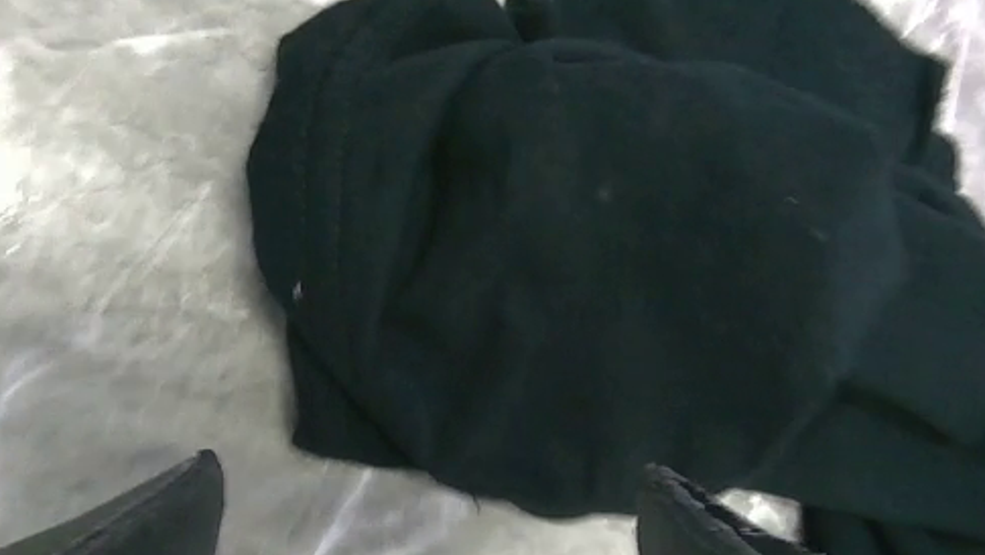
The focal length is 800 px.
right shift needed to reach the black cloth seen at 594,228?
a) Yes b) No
a
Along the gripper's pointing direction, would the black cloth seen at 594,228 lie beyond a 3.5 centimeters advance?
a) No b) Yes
b
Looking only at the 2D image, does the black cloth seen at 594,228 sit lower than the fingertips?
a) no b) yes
a
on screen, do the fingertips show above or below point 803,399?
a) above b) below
b
